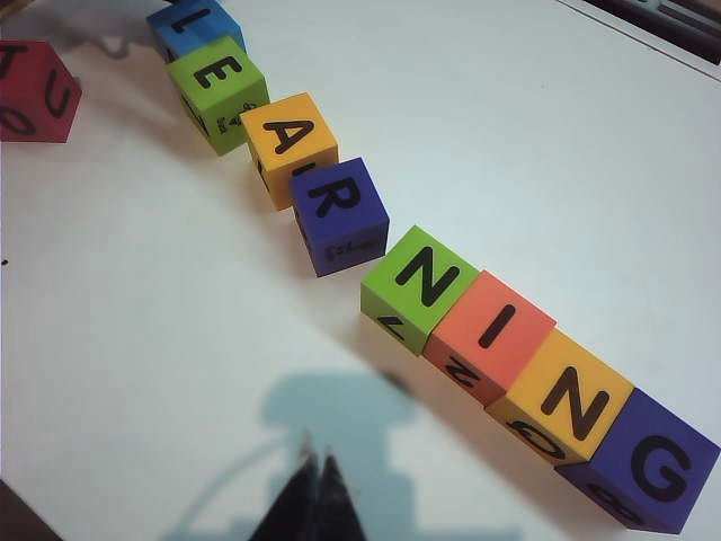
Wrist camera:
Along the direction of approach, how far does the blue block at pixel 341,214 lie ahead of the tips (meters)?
0.223 m forward.
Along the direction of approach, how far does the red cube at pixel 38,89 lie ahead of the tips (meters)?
0.305 m forward.
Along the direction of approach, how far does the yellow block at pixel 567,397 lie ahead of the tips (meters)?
0.137 m forward.
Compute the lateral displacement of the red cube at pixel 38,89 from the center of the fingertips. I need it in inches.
8.9 in left or so.
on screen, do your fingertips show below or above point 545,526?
In the photo, the fingertips are above point 545,526.
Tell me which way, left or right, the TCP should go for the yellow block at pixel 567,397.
Right!
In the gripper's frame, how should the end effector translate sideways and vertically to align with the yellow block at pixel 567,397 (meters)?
It's 0.112 m right and 0.119 m down.
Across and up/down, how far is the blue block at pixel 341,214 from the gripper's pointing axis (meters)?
It's 0.011 m left and 0.054 m down.
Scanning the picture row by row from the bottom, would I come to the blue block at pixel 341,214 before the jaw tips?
No.
